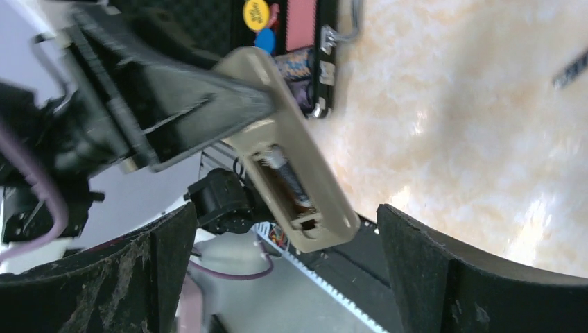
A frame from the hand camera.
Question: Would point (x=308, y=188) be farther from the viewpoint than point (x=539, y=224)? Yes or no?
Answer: no

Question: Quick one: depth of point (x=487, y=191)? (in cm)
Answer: 28.8

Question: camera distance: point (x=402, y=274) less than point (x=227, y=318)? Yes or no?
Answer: yes

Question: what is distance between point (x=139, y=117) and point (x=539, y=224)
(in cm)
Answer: 32.6

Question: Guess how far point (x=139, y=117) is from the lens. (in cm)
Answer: 17.4

